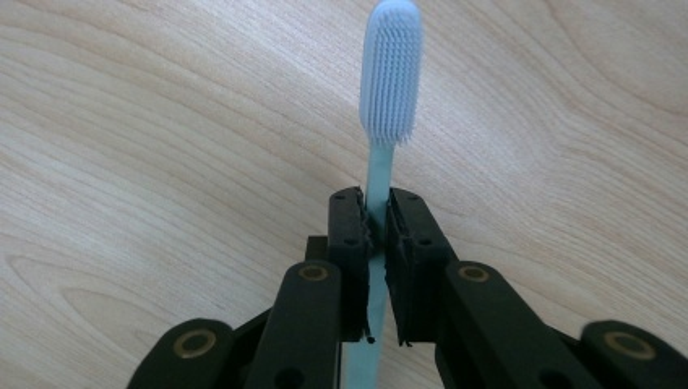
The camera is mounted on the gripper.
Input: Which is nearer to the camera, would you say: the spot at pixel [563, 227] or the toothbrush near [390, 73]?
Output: toothbrush near [390, 73]
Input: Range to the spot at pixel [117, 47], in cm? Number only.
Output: 15.1
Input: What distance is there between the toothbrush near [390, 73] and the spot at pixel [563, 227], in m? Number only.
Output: 0.128
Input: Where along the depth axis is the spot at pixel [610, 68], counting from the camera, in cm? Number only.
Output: 14.8
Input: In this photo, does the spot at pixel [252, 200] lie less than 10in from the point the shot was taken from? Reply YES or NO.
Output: YES
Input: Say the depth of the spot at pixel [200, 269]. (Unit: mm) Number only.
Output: 163
